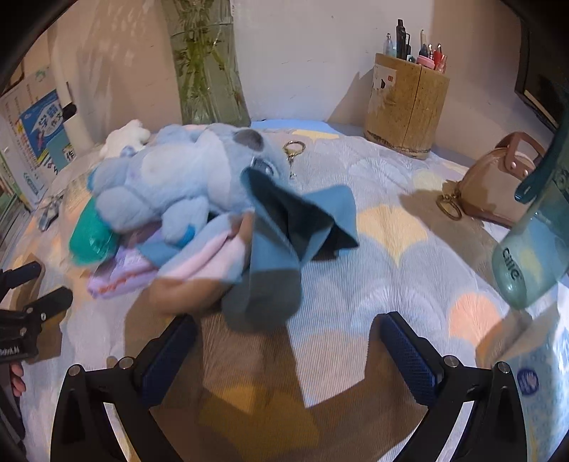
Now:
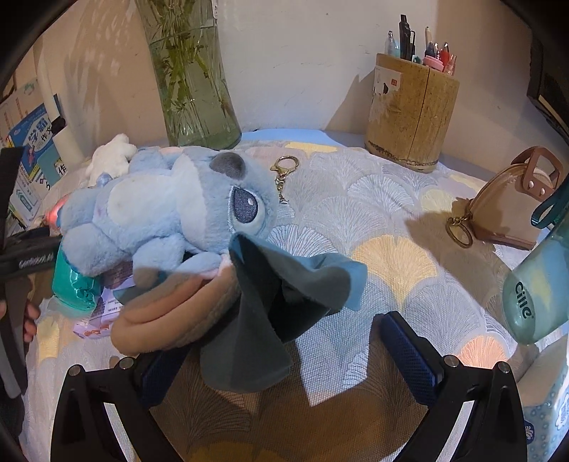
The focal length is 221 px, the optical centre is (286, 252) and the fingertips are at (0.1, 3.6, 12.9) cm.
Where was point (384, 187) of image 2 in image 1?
[381, 167]
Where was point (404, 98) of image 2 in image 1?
[399, 93]
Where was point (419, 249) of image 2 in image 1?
[412, 217]
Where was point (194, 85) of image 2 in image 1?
[210, 76]
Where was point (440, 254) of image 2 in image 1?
[430, 222]
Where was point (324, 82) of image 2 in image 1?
[327, 78]
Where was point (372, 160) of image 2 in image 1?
[370, 146]
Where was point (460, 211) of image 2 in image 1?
[450, 191]
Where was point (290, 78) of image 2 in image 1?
[297, 74]
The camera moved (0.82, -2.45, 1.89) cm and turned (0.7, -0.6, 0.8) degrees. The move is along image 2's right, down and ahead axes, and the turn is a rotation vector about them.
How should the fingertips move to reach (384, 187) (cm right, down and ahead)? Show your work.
In image 1: (381, 167)
Lens distortion: too large to triangulate
Depth by eye ≈ 16.5 cm
Right of the camera ≈ 8.2 cm
Down from the camera ≈ -5.4 cm
Offset = (right, down, depth) - fingertips = (8.2, -5.4, 16.5) - (0.1, 3.6, 12.9) = (8.1, -9.0, 3.6) cm
Between the fingers? no
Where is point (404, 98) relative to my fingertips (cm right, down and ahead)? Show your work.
In image 1: (399, 93)
Lens distortion: too large to triangulate
Depth by eye ≈ 14.2 cm
Right of the camera ≈ 10.8 cm
Down from the camera ≈ -14.0 cm
Offset = (right, down, depth) - fingertips = (10.8, -14.0, 14.2) - (0.1, 3.6, 12.9) = (10.7, -17.6, 1.3) cm
Between the fingers? no
